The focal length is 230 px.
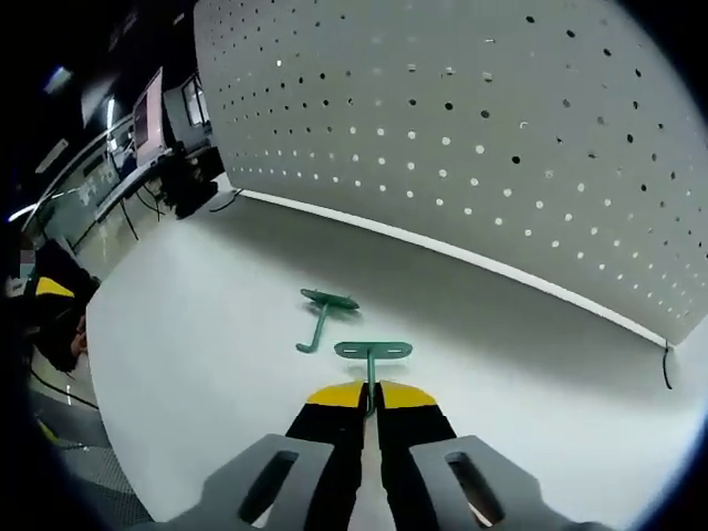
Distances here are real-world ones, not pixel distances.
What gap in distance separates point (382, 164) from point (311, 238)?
0.106m

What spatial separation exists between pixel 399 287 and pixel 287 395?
11.8cm

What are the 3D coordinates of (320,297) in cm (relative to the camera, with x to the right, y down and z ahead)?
(-3.4, 1.8, 16.7)

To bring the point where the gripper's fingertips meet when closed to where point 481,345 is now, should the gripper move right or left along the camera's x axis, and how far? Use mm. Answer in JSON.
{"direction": "right", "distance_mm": 68}

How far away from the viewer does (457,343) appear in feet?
0.487

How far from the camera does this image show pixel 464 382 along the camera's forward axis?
12.9 centimetres

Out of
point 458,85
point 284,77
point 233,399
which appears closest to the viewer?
point 458,85

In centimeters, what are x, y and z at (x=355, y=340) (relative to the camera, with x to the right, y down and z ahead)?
(-0.8, 4.7, 15.7)

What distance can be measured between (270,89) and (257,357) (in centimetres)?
24.9

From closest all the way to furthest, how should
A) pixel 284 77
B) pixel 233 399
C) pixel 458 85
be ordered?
1. pixel 458 85
2. pixel 233 399
3. pixel 284 77

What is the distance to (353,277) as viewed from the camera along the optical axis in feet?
0.644

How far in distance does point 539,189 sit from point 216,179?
572mm

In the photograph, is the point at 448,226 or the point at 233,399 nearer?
the point at 233,399

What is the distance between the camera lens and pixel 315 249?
0.224 meters

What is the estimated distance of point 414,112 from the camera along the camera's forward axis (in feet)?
0.442

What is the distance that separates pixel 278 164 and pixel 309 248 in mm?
117

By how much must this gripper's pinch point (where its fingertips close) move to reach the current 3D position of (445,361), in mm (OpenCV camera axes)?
(40, 4, 13)

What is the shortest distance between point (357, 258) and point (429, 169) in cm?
9.9

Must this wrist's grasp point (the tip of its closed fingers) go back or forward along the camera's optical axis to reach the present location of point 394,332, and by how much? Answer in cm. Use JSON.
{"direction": "forward", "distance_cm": 3.1}

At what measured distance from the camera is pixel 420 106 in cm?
12.9

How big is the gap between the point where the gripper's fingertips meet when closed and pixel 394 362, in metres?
0.018

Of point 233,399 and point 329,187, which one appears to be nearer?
point 233,399

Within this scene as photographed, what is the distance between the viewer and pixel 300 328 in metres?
0.166

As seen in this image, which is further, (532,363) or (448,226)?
(448,226)

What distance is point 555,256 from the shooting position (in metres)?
0.144

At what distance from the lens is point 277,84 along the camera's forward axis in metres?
0.161

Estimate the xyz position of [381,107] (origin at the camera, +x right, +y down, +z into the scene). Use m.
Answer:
(0.010, -0.122, 0.143)
